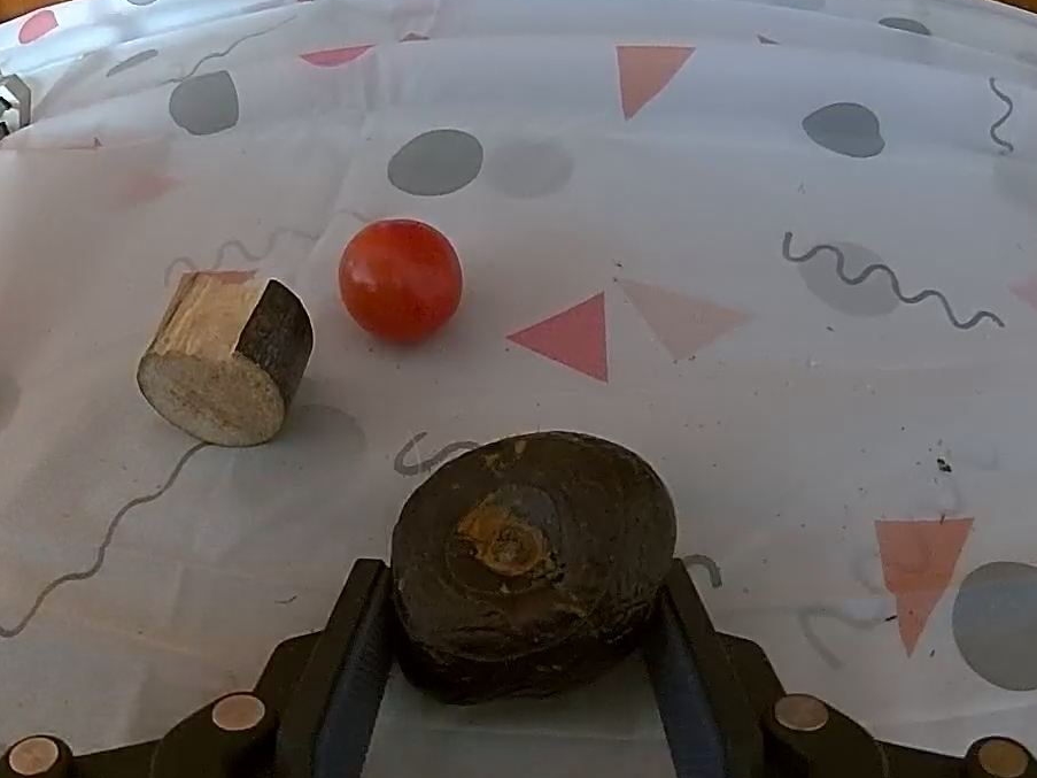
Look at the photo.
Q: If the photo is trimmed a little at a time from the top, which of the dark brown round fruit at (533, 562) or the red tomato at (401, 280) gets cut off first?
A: the red tomato
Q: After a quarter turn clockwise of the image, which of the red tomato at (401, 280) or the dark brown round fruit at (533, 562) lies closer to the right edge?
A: the red tomato
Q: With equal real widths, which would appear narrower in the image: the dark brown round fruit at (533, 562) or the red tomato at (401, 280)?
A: the red tomato
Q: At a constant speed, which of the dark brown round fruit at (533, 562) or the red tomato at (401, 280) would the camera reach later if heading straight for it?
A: the red tomato
